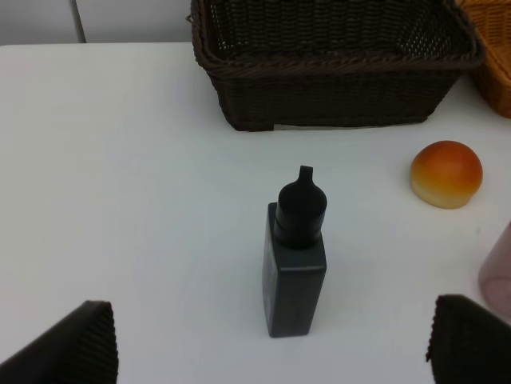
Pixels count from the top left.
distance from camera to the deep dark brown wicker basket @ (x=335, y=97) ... 494 millimetres
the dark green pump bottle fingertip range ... 171 millimetres
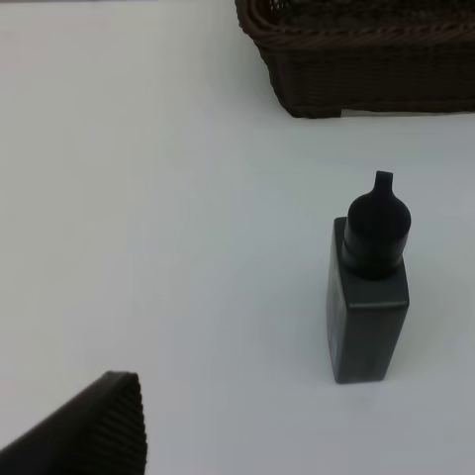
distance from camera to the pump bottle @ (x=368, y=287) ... 286 millimetres
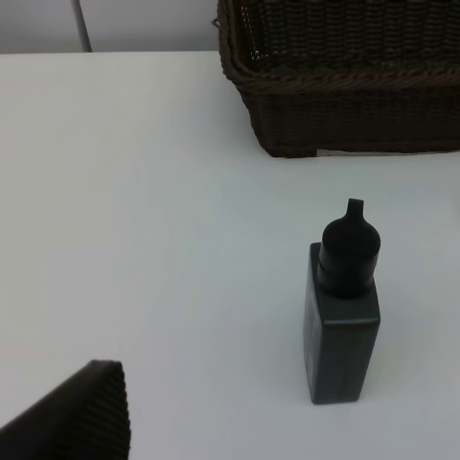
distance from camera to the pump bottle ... 293 millimetres
